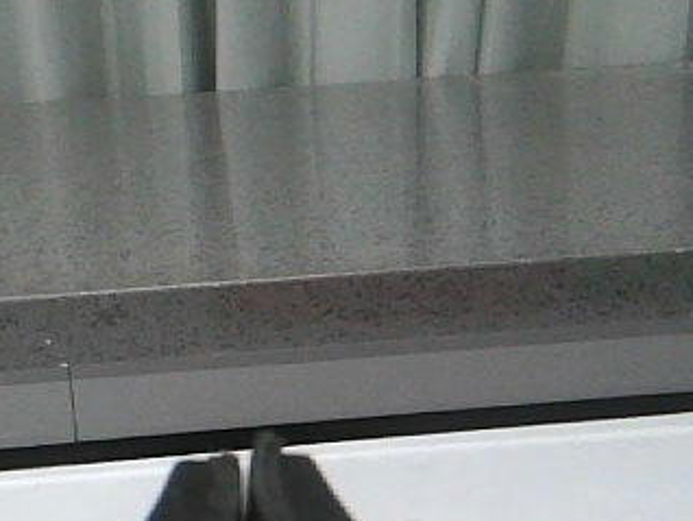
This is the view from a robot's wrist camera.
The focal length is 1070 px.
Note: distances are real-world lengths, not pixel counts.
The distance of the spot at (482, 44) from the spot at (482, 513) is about 0.68 m.
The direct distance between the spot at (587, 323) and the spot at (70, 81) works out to 0.66 m.
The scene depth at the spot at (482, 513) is 0.52 m.
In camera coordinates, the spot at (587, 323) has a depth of 0.58 m.
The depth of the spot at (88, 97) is 1.08 m.
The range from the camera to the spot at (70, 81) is 1.05 m.
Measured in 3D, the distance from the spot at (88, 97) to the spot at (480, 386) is 0.63 m.
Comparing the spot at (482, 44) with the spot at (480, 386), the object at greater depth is the spot at (482, 44).
